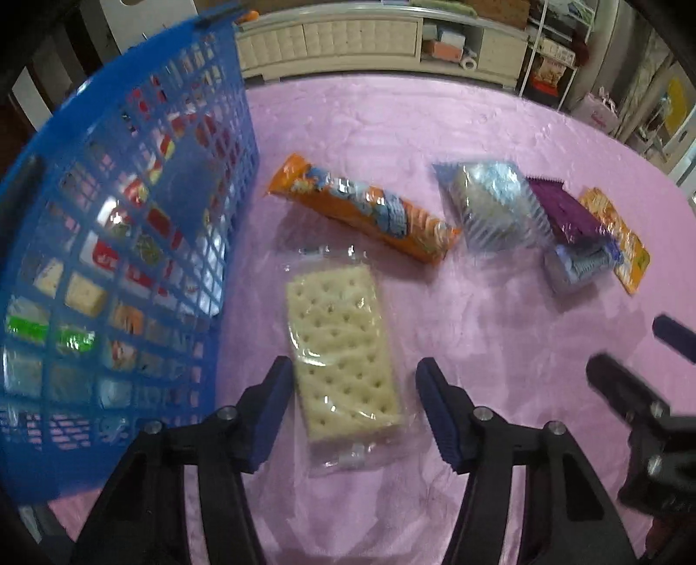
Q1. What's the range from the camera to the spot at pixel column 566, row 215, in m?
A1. ~0.124 metres

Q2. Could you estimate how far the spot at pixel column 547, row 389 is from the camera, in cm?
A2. ~10.3 centimetres

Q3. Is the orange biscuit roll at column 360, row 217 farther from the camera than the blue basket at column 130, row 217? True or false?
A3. true

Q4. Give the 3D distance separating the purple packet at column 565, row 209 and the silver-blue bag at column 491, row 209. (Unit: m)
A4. ~0.065 metres

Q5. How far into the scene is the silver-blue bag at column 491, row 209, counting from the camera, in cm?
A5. ~12.6 centimetres

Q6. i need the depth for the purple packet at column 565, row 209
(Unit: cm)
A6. ~12.7 centimetres

